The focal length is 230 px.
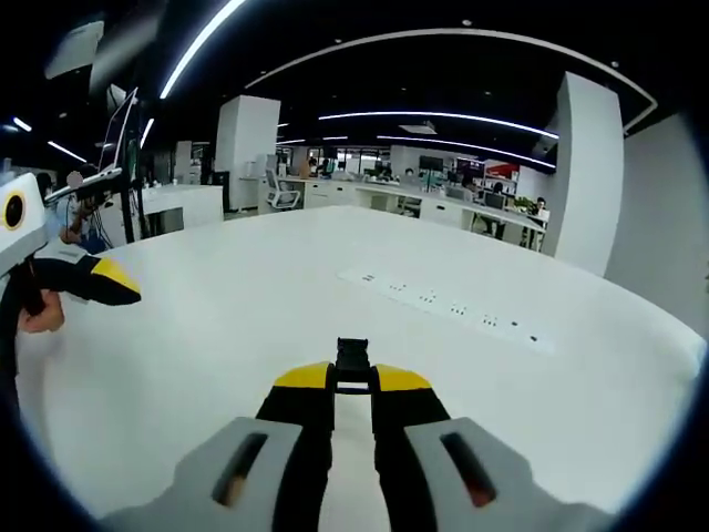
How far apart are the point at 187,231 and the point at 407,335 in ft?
1.932

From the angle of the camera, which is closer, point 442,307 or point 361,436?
point 361,436

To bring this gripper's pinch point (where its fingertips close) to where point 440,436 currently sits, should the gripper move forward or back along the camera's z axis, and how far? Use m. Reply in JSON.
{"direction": "back", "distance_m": 0.077}

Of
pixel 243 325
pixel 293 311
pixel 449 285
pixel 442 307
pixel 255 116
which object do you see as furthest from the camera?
pixel 255 116

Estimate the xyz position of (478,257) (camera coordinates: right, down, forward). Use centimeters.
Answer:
(30.7, -1.4, 51.8)

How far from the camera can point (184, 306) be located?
214 mm

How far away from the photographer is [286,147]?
5007 millimetres

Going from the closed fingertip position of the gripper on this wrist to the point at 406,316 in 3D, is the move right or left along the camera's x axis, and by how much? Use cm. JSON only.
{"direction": "right", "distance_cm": 4.8}

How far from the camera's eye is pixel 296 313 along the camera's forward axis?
9.53 inches

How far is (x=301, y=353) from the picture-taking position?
186 mm

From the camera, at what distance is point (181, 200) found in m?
1.449

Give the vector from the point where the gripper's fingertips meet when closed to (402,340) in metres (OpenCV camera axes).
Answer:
(0.036, 0.021, 0.088)

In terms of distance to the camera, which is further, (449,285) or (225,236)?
(225,236)

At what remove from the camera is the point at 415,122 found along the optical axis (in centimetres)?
455.5

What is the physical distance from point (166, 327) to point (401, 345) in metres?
0.242

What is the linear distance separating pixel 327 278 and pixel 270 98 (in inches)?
203.48

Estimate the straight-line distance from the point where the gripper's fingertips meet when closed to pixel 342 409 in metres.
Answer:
0.050

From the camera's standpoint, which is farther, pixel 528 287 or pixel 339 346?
pixel 528 287

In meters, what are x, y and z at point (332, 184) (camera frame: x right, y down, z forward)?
(-0.254, -0.940, 2.645)

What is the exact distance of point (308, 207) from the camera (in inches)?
114.22

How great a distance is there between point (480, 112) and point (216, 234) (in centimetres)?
480.8

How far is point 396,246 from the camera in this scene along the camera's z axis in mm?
518

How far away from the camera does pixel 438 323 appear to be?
24.9 cm

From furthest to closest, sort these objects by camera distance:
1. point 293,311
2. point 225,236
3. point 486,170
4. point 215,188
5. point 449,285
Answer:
point 486,170 > point 215,188 > point 225,236 > point 449,285 > point 293,311

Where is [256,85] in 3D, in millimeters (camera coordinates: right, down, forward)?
(-1860, -3381, 3153)

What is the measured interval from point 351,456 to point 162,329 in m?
0.211

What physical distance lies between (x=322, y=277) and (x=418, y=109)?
488.8 centimetres
